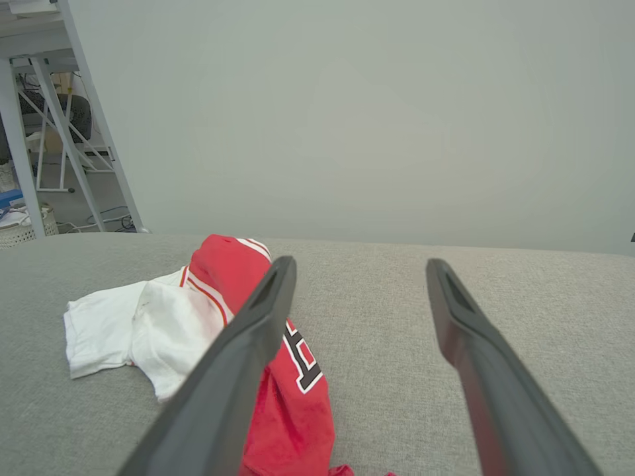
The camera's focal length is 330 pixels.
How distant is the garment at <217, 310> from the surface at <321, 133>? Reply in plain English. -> Approximately 443 mm.
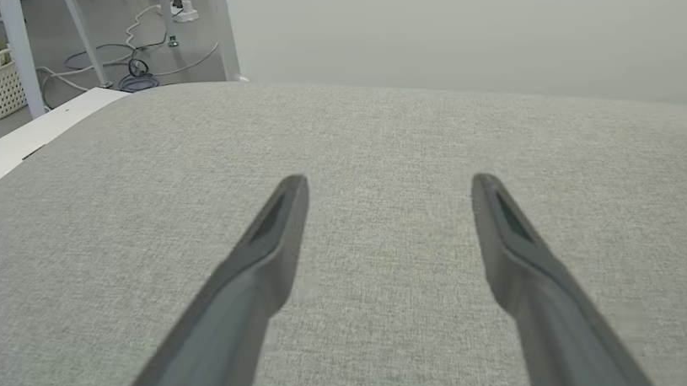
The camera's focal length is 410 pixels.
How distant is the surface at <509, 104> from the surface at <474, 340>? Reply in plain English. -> Approximately 262 mm.
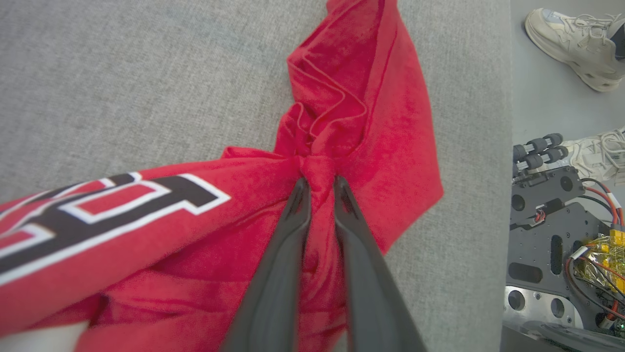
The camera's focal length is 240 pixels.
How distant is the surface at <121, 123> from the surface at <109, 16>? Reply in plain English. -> Approximately 59 mm.
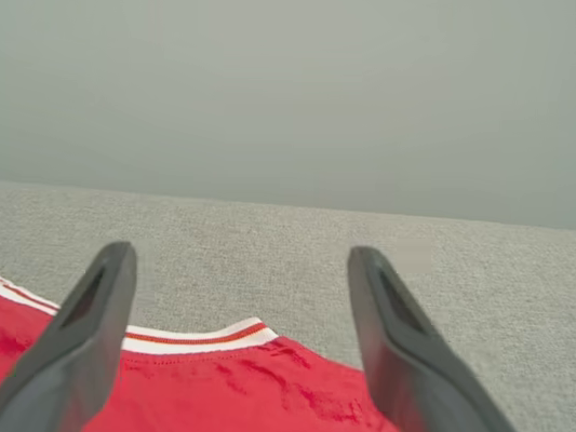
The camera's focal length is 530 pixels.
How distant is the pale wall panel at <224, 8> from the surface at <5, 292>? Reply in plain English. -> Approximately 385 mm.
